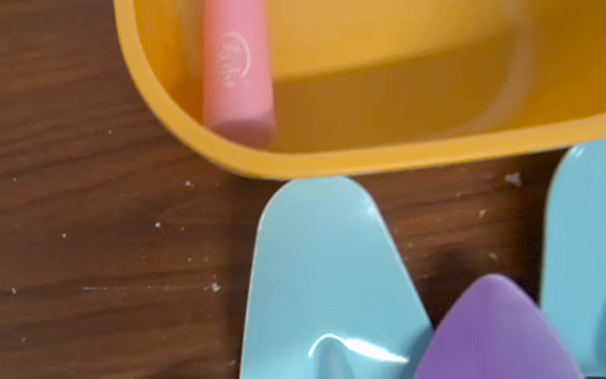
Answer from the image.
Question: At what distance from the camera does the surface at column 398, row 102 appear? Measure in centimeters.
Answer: The camera is 21.0 cm from the surface at column 398, row 102.

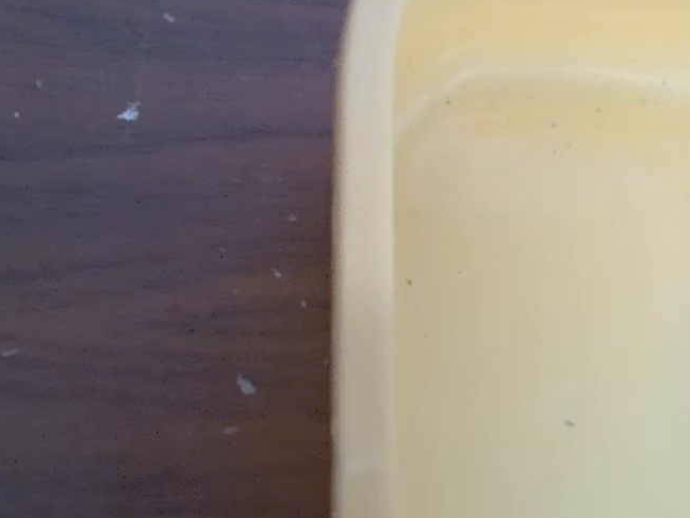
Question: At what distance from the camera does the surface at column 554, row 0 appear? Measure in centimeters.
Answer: The camera is 12.8 cm from the surface at column 554, row 0.

